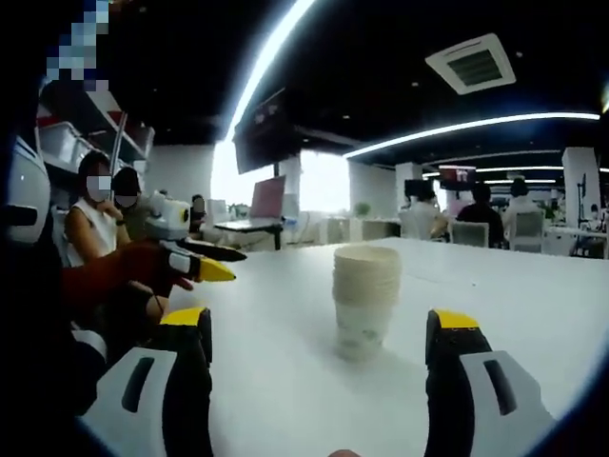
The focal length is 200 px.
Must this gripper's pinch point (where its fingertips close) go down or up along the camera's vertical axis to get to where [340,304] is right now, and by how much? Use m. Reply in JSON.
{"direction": "down", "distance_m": 0.028}

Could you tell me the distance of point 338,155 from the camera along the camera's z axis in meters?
6.084

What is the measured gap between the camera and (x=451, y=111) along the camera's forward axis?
259.7 cm

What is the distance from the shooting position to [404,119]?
3396mm

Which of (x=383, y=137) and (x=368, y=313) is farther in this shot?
(x=383, y=137)

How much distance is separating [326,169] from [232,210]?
4.025 meters

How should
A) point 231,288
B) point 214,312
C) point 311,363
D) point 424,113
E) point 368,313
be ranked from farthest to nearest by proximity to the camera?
point 424,113 > point 231,288 > point 214,312 > point 311,363 > point 368,313

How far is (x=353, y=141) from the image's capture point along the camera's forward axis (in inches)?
198.69

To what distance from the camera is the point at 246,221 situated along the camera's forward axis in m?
1.118

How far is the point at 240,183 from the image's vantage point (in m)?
4.655

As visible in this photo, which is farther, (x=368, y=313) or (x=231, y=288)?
(x=231, y=288)

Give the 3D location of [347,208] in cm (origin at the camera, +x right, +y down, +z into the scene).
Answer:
(97.1, -40.1, 625.3)

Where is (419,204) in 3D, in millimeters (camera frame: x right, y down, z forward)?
(1199, -195, 2148)

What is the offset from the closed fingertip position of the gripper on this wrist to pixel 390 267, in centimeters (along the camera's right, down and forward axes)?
(5.4, -1.5, 3.9)

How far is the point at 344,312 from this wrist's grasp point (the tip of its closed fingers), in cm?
6.8

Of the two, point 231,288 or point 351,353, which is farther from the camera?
point 231,288

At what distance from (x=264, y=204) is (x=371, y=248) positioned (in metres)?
0.955

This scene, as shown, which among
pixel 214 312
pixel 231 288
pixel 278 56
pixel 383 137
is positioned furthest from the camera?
pixel 383 137

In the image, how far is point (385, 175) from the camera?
7.102m

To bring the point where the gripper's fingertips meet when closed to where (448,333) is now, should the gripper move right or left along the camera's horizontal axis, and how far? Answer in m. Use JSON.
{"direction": "right", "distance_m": 0.050}

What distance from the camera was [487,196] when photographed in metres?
1.542

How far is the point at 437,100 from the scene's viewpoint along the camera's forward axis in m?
2.382

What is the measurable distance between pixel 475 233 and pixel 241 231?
1.927 meters

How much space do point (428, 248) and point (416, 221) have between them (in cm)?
135.0

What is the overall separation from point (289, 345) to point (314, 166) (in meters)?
5.804

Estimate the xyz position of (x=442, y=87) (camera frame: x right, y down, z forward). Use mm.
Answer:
(1795, -1902, 1971)

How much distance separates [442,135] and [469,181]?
7.137ft
